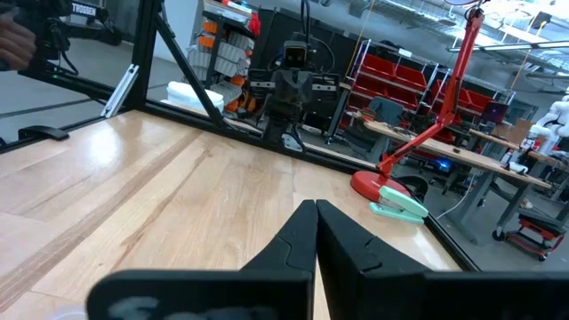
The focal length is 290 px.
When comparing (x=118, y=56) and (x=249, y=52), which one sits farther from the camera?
(x=118, y=56)

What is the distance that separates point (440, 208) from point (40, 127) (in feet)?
11.90

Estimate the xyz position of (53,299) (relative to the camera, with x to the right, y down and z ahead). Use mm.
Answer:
(-192, 113, 235)

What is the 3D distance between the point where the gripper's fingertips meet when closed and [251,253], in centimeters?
27.6

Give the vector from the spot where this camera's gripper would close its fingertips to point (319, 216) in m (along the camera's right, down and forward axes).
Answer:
(0.000, -0.001, -0.020)

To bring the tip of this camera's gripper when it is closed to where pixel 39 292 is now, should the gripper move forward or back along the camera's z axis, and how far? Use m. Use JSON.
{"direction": "forward", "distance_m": 0.126}

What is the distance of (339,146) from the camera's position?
3840 mm

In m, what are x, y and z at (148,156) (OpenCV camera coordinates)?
(-0.246, -0.008, 0.512)

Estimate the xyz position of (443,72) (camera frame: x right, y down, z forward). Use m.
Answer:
(2.284, -1.300, 4.164)

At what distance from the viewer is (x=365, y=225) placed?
20.88 inches

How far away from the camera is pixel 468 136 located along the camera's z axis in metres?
3.75

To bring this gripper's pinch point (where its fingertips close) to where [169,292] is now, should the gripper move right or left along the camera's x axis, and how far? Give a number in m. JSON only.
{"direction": "left", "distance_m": 0.025}

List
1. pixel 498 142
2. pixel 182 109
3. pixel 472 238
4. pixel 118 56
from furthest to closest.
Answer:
pixel 118 56, pixel 498 142, pixel 472 238, pixel 182 109

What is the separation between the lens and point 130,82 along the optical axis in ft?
2.20

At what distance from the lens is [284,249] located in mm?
67

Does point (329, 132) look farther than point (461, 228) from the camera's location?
Yes

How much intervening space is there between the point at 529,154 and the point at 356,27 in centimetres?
293.9

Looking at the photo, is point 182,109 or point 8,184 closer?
point 8,184

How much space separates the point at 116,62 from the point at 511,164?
187.53 inches

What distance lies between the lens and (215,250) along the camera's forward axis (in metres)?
0.35

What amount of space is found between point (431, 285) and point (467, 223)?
12.274 ft

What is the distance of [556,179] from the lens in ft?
9.84

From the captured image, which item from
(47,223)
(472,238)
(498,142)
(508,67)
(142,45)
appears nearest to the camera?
(47,223)

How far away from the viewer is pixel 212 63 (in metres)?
2.62

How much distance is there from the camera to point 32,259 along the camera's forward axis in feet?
0.86

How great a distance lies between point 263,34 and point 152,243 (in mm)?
3647

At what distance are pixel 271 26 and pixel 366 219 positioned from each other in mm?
3475
